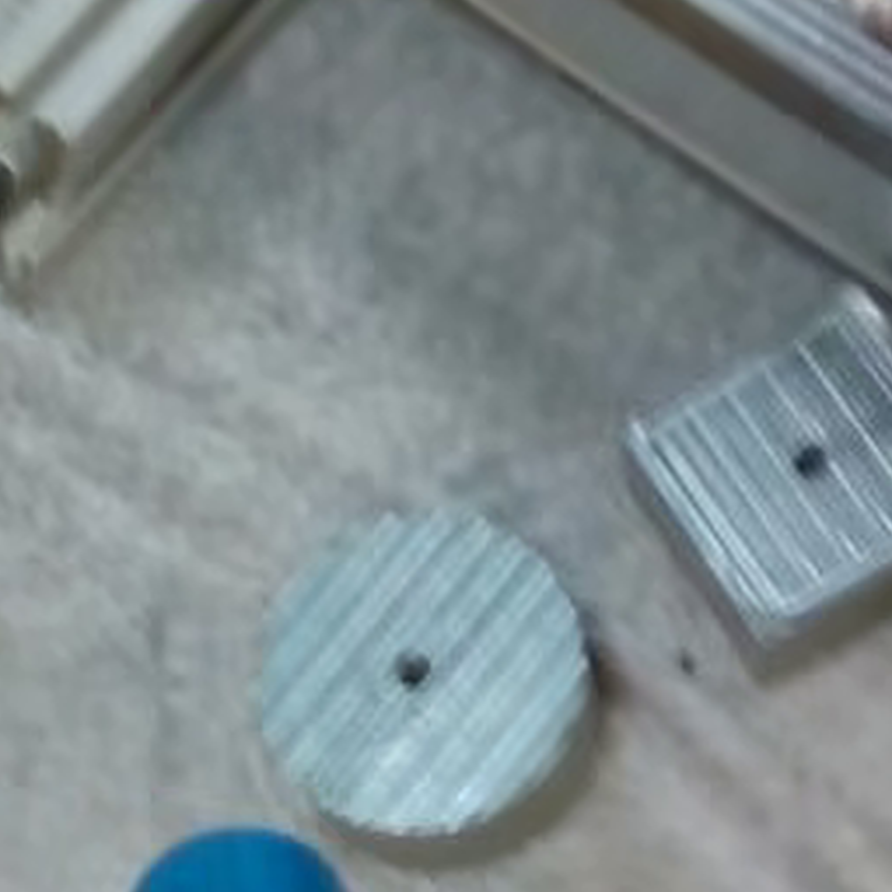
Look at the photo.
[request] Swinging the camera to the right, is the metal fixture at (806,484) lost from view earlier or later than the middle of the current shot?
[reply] later
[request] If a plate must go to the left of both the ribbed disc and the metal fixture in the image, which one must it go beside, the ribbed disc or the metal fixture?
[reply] the ribbed disc
